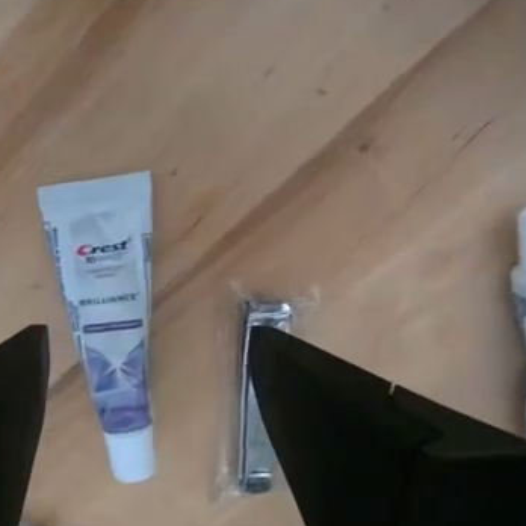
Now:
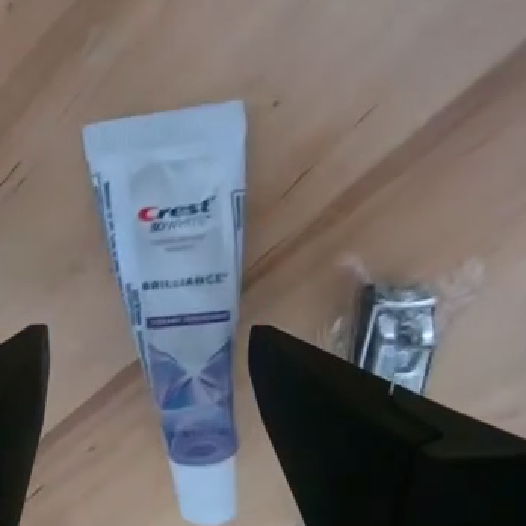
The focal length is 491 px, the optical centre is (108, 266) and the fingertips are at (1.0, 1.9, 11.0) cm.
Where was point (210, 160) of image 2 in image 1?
[128, 213]
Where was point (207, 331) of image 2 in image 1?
[126, 335]
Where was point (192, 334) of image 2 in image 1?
[116, 337]
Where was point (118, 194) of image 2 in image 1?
[63, 236]
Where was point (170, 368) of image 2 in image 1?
[100, 361]
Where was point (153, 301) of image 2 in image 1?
[88, 313]
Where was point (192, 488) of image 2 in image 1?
[120, 453]
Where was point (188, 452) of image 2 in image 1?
[115, 424]
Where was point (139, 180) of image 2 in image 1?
[78, 226]
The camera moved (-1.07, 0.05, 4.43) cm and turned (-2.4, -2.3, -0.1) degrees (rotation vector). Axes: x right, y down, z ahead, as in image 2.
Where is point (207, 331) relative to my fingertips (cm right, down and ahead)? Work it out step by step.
In image 1: (126, 335)
Lens distortion: small
With the camera's turn undone = (126, 335) rotated by (2.4, 2.3, 0.1) degrees = (146, 314)
Parallax in x = 146 − 207 = -61 px
Pixels from centre = 146 − 108 = 38 px
Depth = (focal length × move right − pixels from centre × move ahead) / parallax = (491 × (-1.07) − 38 × 4.43) / (-61) = (-525.37 − 168.34) / (-61) = -693.71 / (-61) = 11.4 cm
Right of the camera = (x − centre x) × depth / focal length = (207 − 108) × 11.4 / 491 = 2.3 cm
Down from the camera = (y − centre y) × depth / focal length = (331 − 266) × 11.4 / 491 = 1.5 cm
Offset = (right, down, depth) − fingertips = (2.3, 1.5, 11.4) − (1.0, 1.9, 11.0) = (1.3, -0.4, 0.4) cm
Between the fingers? maybe
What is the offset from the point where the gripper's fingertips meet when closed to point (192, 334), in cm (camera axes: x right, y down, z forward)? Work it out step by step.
In image 1: (116, 337)
Lens distortion: small
With the camera's turn undone = (116, 337) rotated by (2.4, 2.3, 0.1) degrees = (136, 316)
Parallax in x = 136 − 192 = -56 px
Pixels from centre = 136 − 108 = 28 px
Depth = (focal length × move right − pixels from centre × move ahead) / parallax = (491 × (-1.07) − 28 × 4.43) / (-56) = (-525.37 − 124.04) / (-56) = -649.41 / (-56) = 11.6 cm
Right of the camera = (x − centre x) × depth / focal length = (192 − 108) × 11.6 / 491 = 2.0 cm
Down from the camera = (y − centre y) × depth / focal length = (334 − 266) × 11.6 / 491 = 1.6 cm
Offset = (right, down, depth) − fingertips = (2.0, 1.6, 11.6) − (1.0, 1.9, 11.0) = (1.0, -0.3, 0.6) cm
Between the fingers? maybe
